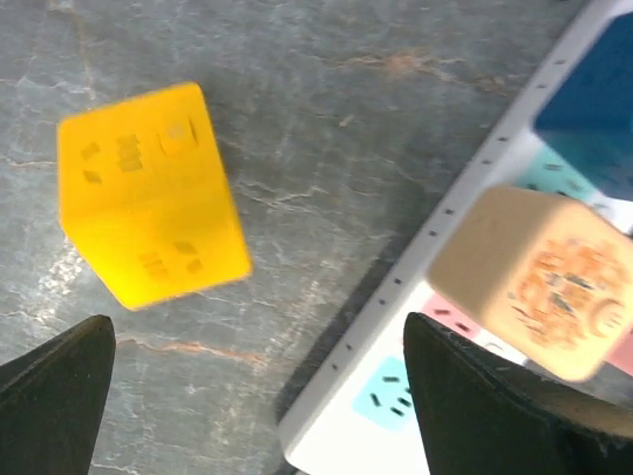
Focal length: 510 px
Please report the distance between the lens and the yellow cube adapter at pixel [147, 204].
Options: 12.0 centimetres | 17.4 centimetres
17.4 centimetres
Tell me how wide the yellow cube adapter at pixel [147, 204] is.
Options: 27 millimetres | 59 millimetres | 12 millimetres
59 millimetres
